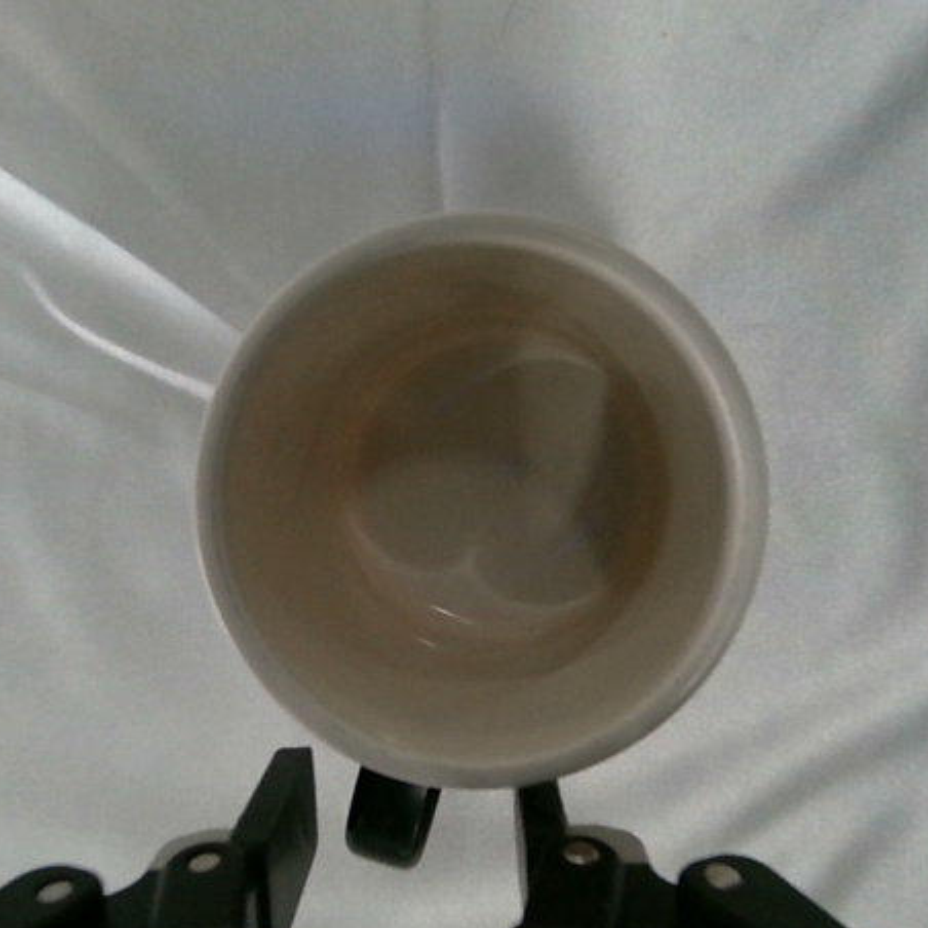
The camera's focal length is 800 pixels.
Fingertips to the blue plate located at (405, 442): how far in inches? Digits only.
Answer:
not visible
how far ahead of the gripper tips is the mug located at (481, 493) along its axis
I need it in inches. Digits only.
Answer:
2.0
